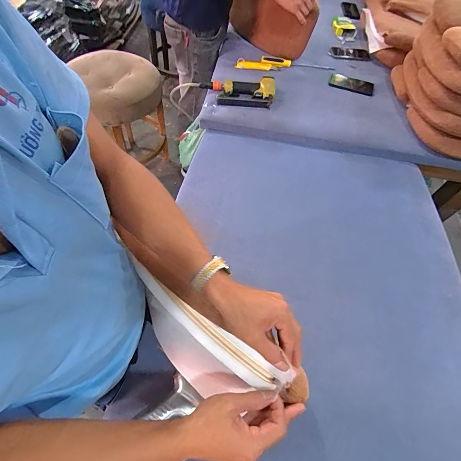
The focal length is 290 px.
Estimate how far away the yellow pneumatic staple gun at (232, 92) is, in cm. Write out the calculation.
Endpoints: (199, 87), (275, 87)
True size ≈ 25.9 cm
Apparent size = 275 - 199 = 76 px
Distance from the camera = focal length * true size / apparent size = 290 * 25.9 / 76 = 98.8 cm
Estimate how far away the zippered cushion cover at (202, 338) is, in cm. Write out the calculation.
Endpoints: (116, 231), (308, 384)
True size ≈ 37.2 cm
Apparent size = sqrt((308 - 116)^2 + (384 - 231)^2) = 246 px
Distance from the camera = focal length * true size / apparent size = 290 * 37.2 / 246 = 43.9 cm
